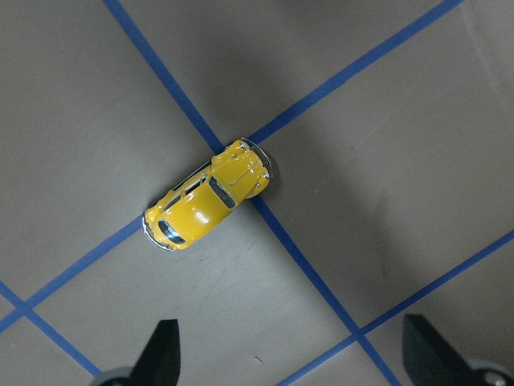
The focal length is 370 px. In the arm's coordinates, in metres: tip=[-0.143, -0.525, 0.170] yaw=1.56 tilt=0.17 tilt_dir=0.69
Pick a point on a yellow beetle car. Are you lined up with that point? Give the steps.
Yellow beetle car: pixel (236, 174)
Where the gripper would land: (252, 212)
Gap right in the image ≈ -0.013 m
Gap up in the image ≈ 0.038 m
Image right, in the arm's axes = (cos(yaw), sin(yaw)) = (cos(1.56), sin(1.56)) = (0.011, 1.000)
Image up, in the arm's axes = (-sin(yaw), cos(yaw)) = (-1.000, 0.011)
Move = gap right × image right + gap up × image up = -0.013 × (0.011, 1.000) + 0.038 × (-1.000, 0.011) = (-0.038, -0.013) m
Goal = tip + move = (-0.143, -0.525) + (-0.038, -0.013) = (-0.181, -0.538) m
Length of the move = √((-0.038)² + (-0.013)²) = 0.040 m
Lined up (within 0.02 m)? 0.040 ≥ 0.02, so no
